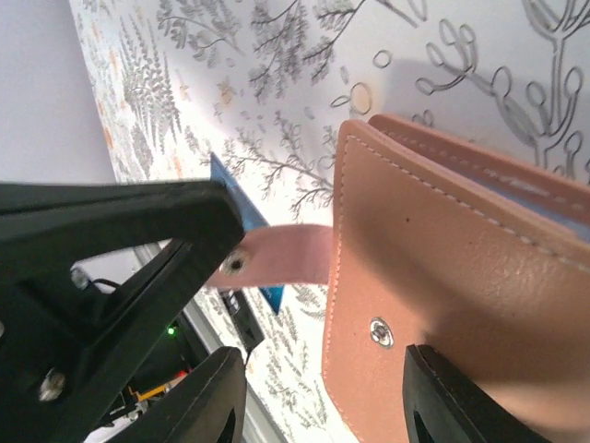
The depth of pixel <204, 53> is 19.7 cm.
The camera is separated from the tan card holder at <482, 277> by 7.3 cm.
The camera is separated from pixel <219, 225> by 10.6 cm.
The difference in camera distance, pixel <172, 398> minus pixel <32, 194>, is -4.0 cm.
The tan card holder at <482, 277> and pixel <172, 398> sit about 6.0 cm from each other.
